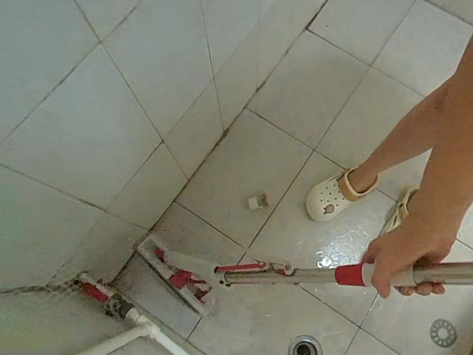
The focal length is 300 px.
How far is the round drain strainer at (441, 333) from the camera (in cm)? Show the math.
Opposite edges: (443, 319), (443, 348)
True size ~ 8.7 cm
Size in pixels = 348 - 319 = 29 px
Depth = focal length * true size / size in pixels = 300 * 8.7 / 29 = 90.0 cm
